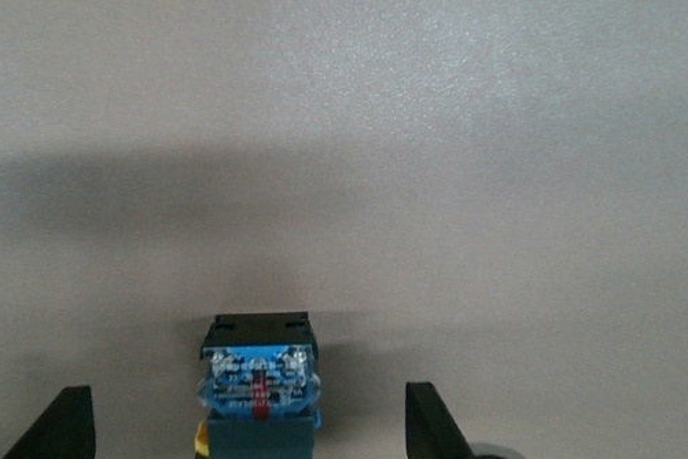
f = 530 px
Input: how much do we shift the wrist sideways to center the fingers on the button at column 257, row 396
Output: Right 0.003 metres
